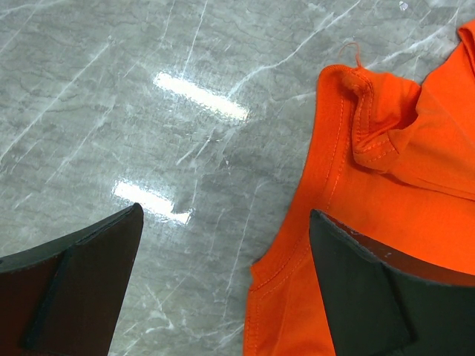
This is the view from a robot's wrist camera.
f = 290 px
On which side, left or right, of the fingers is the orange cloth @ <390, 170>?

right

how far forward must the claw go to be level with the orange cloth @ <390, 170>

65 mm

